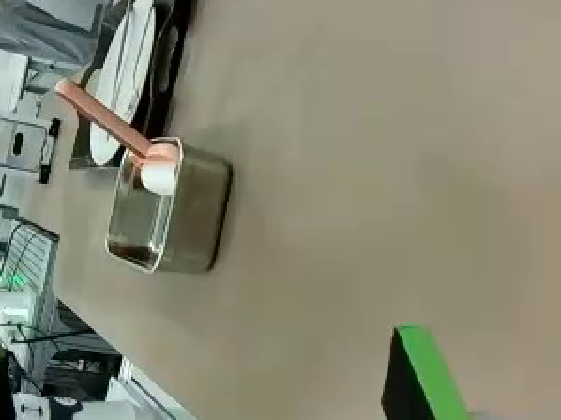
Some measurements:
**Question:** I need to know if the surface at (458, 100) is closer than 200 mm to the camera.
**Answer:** Nope.

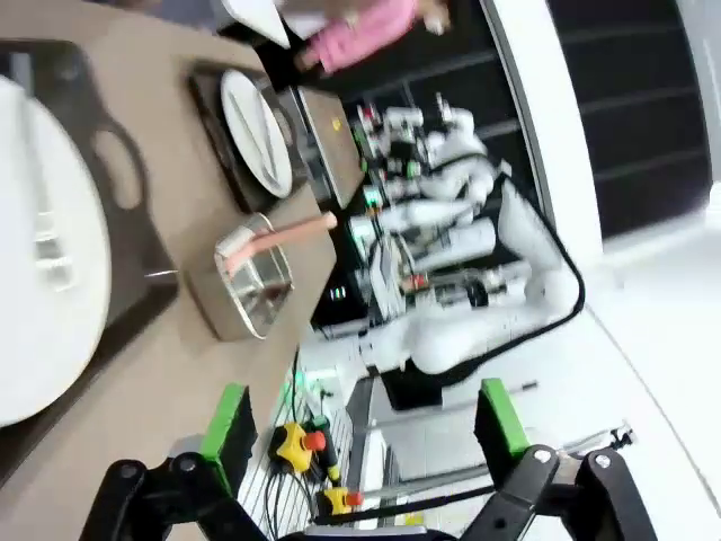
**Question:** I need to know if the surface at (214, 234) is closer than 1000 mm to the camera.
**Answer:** Yep.

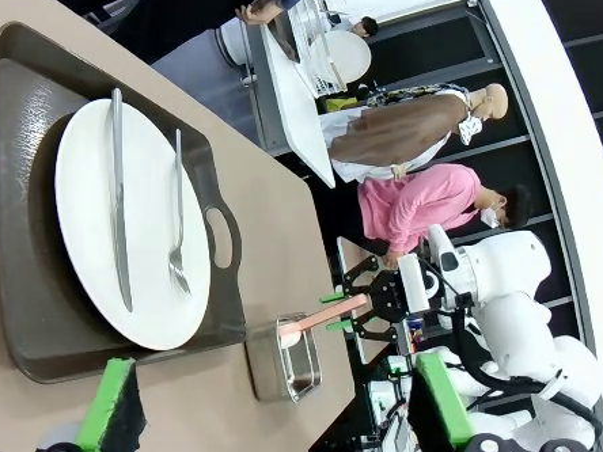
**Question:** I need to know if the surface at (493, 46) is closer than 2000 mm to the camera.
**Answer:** Nope.

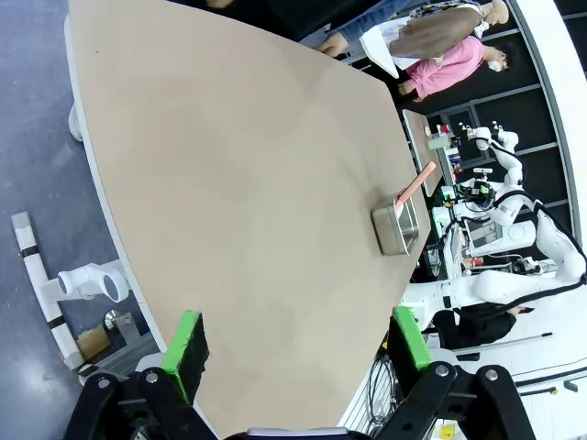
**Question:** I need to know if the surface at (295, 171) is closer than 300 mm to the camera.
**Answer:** Nope.

